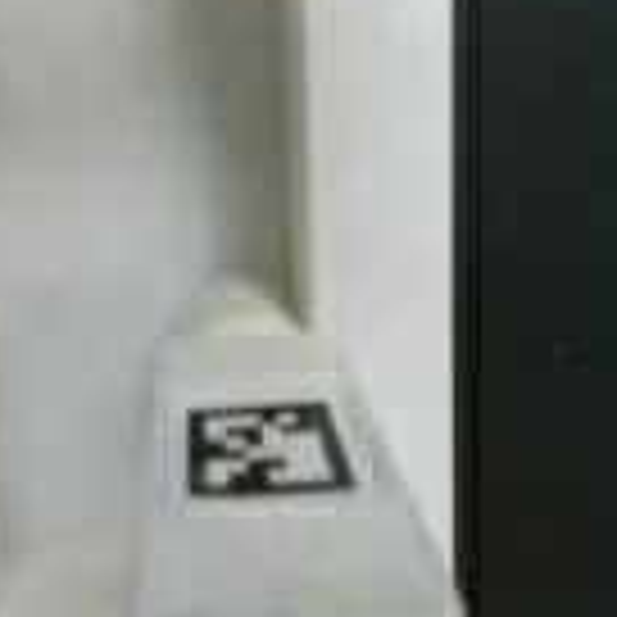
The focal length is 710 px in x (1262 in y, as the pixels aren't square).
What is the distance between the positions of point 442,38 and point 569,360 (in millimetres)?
64

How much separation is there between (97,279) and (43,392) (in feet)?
0.058

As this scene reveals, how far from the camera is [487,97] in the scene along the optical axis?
6.09 inches

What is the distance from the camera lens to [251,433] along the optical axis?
0.086 m

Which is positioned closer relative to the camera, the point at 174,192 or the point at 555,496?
the point at 174,192

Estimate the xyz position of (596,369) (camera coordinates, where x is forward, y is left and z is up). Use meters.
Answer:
(0.166, -0.063, -0.008)

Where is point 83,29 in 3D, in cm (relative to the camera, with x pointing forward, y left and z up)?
(13.6, 4.3, 3.0)

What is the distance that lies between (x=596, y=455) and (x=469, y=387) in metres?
0.032

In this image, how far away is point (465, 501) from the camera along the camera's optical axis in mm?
164

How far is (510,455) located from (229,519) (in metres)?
0.107

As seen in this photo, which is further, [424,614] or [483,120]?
[483,120]

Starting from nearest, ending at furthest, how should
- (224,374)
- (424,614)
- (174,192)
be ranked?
1. (424,614)
2. (224,374)
3. (174,192)

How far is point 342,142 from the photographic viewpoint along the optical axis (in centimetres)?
12.1

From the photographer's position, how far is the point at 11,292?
139 millimetres

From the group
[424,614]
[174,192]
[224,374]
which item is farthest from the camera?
[174,192]

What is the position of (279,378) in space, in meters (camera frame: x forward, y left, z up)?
(0.099, 0.004, -0.005)

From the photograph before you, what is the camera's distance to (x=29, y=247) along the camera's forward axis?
5.45 inches

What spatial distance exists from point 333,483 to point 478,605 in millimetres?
101

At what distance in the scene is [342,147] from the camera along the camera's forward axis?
0.121m

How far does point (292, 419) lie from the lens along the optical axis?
0.089 m

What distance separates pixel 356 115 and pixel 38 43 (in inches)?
2.44

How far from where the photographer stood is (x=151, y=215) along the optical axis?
14.2 centimetres

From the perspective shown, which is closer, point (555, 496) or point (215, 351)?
point (215, 351)
